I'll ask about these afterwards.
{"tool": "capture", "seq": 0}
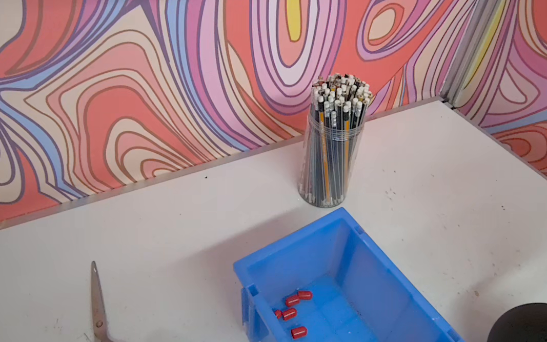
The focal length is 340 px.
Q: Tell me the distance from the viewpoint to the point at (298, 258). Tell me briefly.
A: Its depth is about 16.2 inches.
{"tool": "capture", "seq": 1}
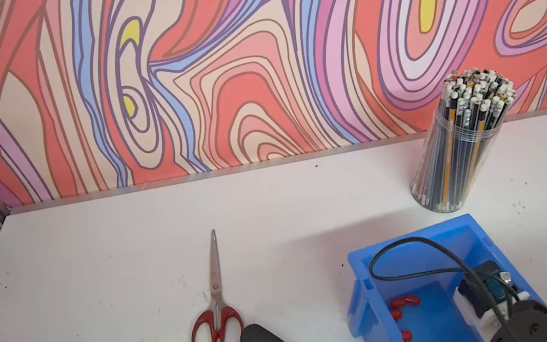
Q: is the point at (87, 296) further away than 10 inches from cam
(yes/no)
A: yes
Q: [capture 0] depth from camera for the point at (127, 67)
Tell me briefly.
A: I'd estimate 19.9 inches.
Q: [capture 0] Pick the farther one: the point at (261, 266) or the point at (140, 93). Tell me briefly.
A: My answer is the point at (140, 93).
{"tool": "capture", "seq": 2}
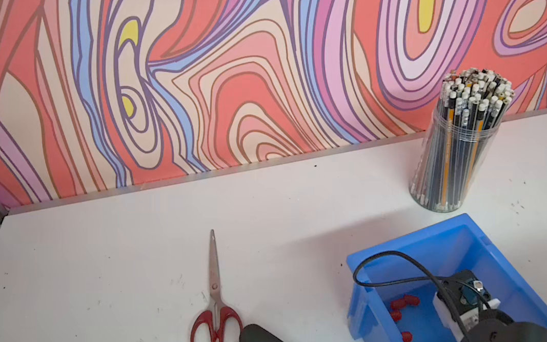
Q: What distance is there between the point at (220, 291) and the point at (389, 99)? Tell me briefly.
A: Around 16.8 inches, point to point.
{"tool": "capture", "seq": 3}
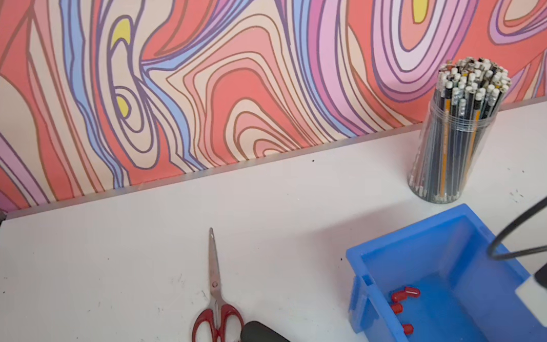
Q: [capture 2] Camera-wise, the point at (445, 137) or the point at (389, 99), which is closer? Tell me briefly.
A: It's the point at (445, 137).
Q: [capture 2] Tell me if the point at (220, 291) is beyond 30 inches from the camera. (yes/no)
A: no
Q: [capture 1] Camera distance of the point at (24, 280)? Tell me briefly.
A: Its depth is about 19.3 inches.
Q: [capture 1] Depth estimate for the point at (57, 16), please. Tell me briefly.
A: Roughly 17.6 inches from the viewpoint.
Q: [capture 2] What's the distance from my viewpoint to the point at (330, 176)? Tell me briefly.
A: Its depth is about 23.4 inches.
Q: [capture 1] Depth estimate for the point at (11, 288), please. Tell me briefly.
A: It's 19.0 inches away.
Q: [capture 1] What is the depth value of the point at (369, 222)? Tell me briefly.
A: Around 20.6 inches.
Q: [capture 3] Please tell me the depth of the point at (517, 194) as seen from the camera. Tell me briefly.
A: It's about 20.6 inches away.
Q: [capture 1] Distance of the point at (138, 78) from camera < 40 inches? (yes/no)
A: yes
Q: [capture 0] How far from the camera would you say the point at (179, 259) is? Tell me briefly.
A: Estimated at 19.4 inches.
